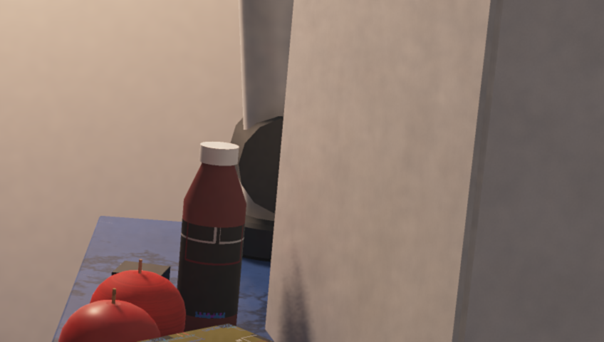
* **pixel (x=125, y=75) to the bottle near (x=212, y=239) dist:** 221 centimetres
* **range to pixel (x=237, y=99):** 329 centimetres
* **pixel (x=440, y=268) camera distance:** 78 centimetres
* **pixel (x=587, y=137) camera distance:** 75 centimetres
